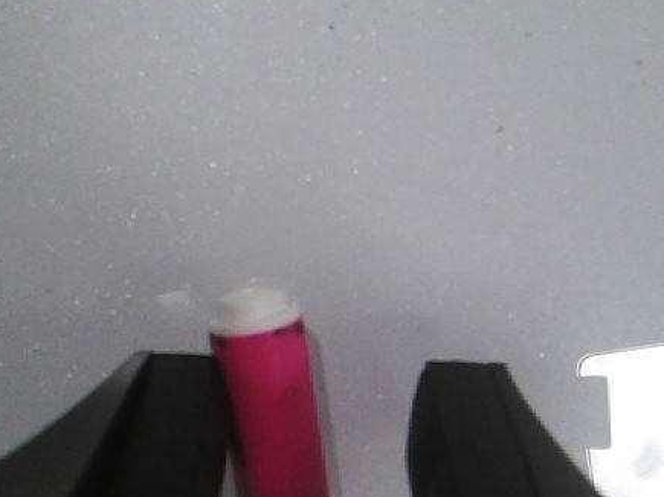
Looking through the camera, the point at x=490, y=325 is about 0.136 m away.
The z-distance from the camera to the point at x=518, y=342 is 0.136 m.
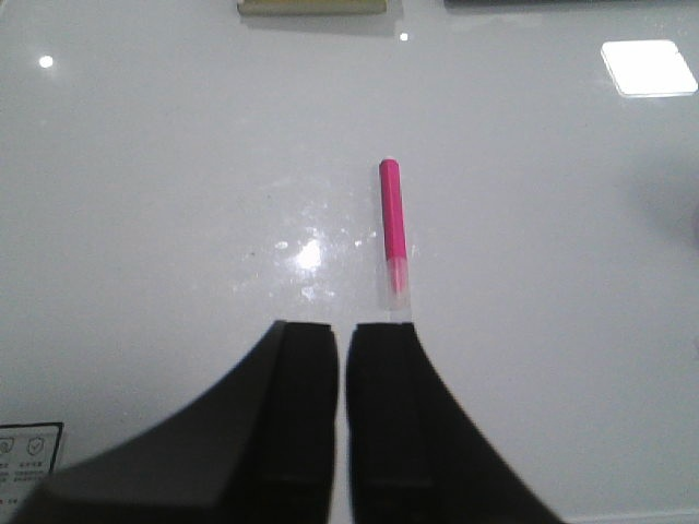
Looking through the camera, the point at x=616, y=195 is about 0.423 m away.
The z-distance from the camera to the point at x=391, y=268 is 0.382 m.
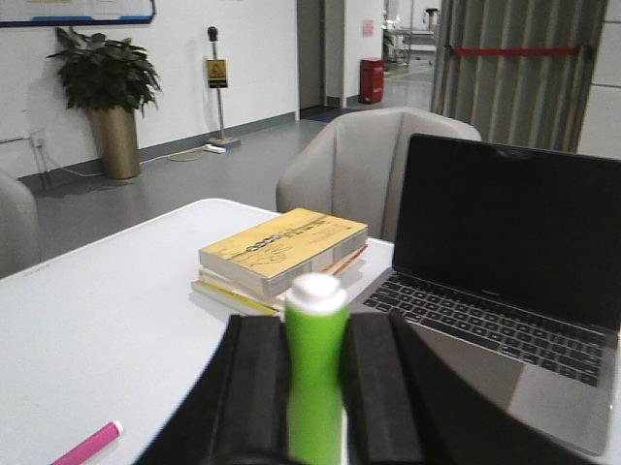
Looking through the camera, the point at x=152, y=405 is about 0.491 m away.
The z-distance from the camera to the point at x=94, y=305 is 0.661 m.
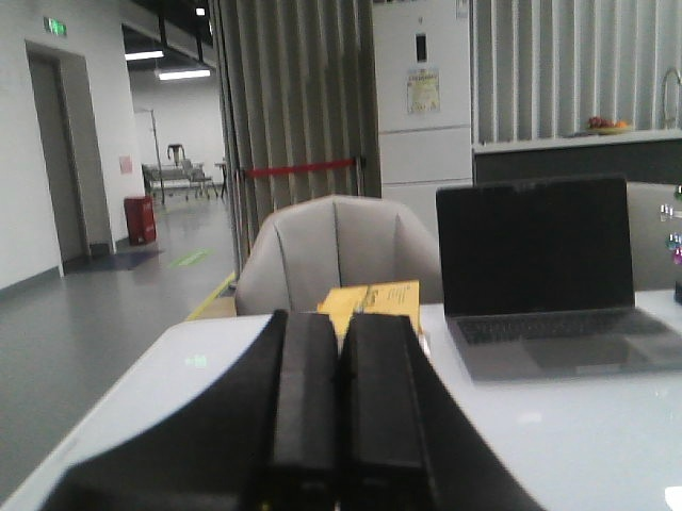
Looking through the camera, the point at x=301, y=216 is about 1.230 m away.
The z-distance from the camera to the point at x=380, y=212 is 1.240 m.
